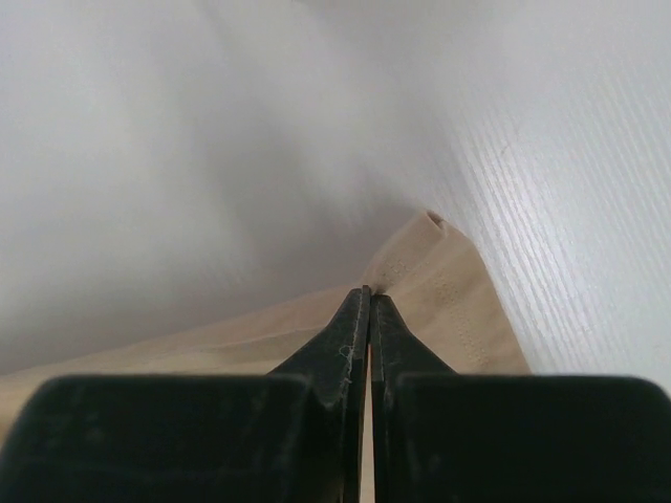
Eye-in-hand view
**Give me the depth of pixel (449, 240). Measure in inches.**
7.6 inches

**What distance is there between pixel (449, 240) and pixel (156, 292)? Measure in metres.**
0.135 metres

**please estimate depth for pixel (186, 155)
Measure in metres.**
0.207 metres

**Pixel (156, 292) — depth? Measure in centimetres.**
21.7 centimetres

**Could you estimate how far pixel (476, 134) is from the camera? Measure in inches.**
7.6 inches

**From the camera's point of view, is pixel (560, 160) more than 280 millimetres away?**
No

